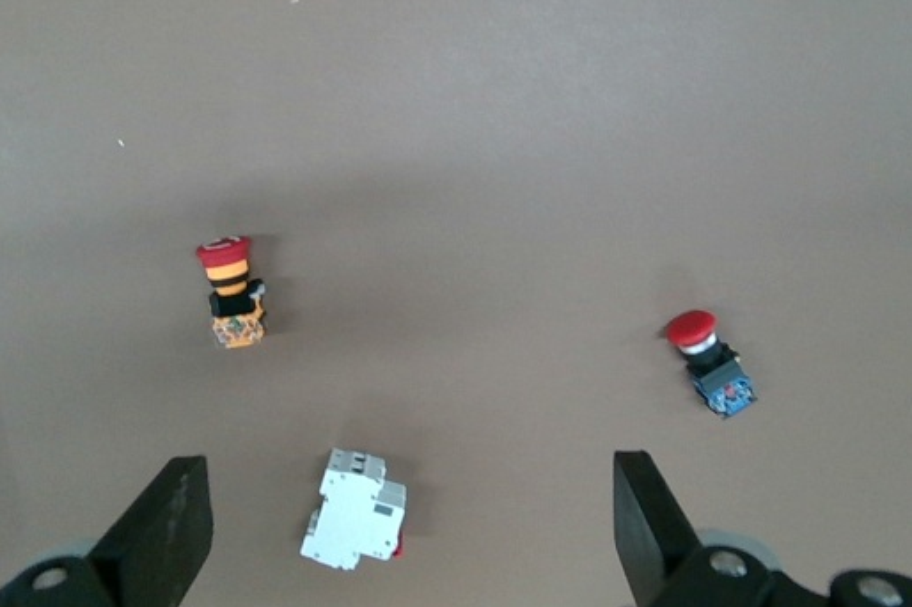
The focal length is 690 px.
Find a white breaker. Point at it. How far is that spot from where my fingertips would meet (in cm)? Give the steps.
Where the fingertips would meet: at (410, 465), depth ≈ 16.4 cm
White breaker: at (353, 510), depth ≈ 51.6 cm
Forward = object depth - fingertip depth = 51.6 - 16.4 = 35.2 cm
Right of the fingertips ≈ -6.6 cm
Down from the fingertips ≈ 16.2 cm
Total distance = √(forward² + right² + down²) = √(35.2² + (-6.6)² + 16.2²) = 39.3 cm
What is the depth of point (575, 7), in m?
0.51
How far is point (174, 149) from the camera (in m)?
0.51
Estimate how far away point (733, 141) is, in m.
0.52
